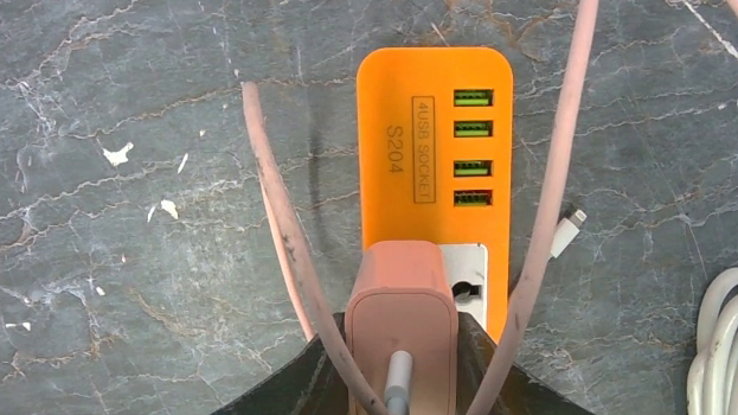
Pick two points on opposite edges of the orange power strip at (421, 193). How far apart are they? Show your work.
True span ≈ 4.7 cm
Opposite edges: (360, 193), (509, 193)
Apparent span = 509 - 360 = 149 px
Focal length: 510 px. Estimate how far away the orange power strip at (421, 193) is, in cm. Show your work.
Distance from the camera = focal length × true span / apparent span = 510 × 4.7 / 149 = 16.1 cm
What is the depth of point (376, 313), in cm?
12.3
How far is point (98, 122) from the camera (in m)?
0.18
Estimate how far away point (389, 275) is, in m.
0.13
